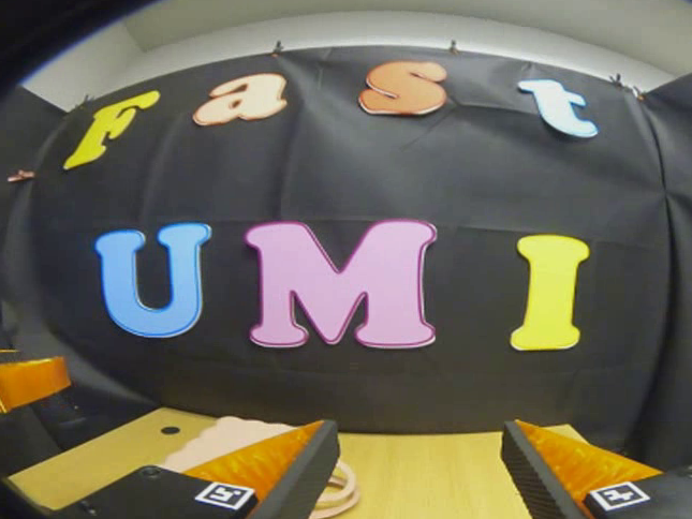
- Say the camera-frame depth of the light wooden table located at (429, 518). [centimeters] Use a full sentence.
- The range from the camera to the light wooden table located at (429, 518) is 39.2 centimeters.
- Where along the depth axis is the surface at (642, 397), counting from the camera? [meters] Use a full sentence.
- Measured from the camera, the surface at (642, 397) is 0.576 meters away.
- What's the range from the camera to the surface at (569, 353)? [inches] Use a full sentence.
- Relative to the camera, the surface at (569, 353) sits at a depth of 24.2 inches.
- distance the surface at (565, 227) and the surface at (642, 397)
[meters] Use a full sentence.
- The direct distance between the surface at (565, 227) and the surface at (642, 397) works out to 0.578 meters.
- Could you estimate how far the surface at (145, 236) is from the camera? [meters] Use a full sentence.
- The surface at (145, 236) lies at roughly 0.704 meters from the camera.
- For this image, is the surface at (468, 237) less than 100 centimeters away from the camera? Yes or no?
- yes
